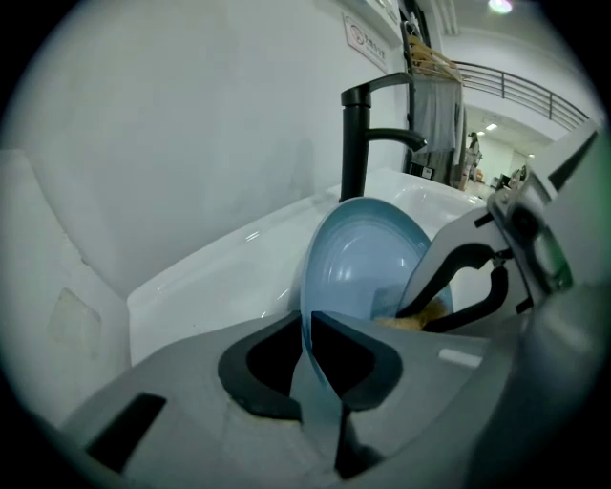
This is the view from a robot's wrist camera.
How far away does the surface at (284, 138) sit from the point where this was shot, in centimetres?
21.0
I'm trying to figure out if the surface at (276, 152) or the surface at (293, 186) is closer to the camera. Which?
surface at (276, 152)
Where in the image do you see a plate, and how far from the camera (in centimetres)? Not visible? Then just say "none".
(368, 267), 16.1 centimetres
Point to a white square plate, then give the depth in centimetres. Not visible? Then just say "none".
none
